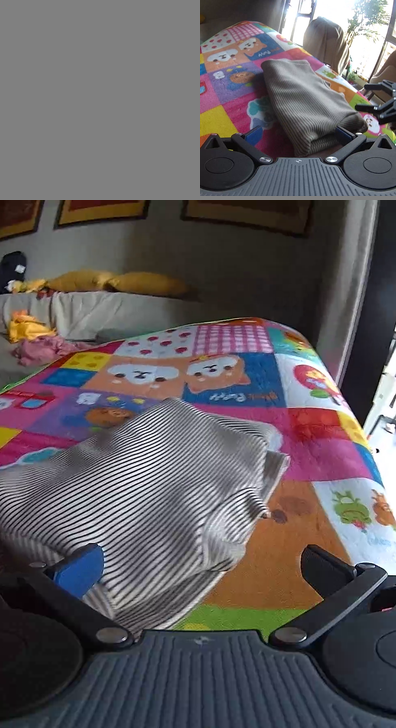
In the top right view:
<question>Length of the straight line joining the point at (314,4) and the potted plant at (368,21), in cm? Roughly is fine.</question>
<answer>162 cm</answer>
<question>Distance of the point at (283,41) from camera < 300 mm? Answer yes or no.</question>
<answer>no</answer>
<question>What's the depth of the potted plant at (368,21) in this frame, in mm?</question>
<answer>1333 mm</answer>
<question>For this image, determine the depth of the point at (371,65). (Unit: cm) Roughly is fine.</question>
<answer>175 cm</answer>
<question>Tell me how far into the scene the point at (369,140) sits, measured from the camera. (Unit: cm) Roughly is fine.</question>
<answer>8 cm</answer>
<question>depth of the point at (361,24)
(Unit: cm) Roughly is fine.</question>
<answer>145 cm</answer>
